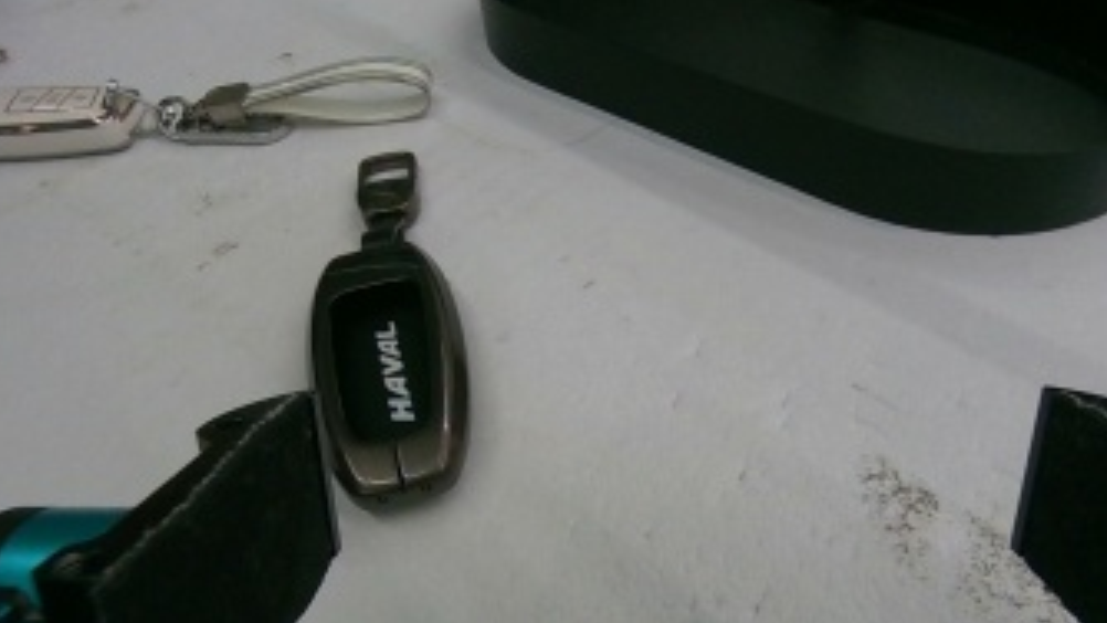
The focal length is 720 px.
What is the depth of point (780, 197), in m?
0.25
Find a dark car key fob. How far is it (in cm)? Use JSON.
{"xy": [389, 339], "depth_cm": 19.5}
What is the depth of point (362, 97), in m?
0.31
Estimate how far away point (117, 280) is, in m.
0.24
